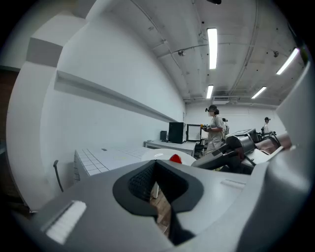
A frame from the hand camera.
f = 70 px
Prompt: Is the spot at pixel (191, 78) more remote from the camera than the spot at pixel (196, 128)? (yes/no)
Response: Yes

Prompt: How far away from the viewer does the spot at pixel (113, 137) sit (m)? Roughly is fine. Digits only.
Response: 1.0

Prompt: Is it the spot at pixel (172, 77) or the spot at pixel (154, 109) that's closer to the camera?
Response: spot at pixel (154, 109)

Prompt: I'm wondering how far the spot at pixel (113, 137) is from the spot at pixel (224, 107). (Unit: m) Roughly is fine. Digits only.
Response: 5.9

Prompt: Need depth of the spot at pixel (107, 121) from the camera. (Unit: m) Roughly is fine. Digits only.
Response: 0.9

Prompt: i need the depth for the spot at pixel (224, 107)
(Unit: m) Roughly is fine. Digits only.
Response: 3.8

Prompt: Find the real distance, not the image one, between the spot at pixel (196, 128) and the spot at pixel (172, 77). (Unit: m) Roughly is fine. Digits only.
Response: 2.1

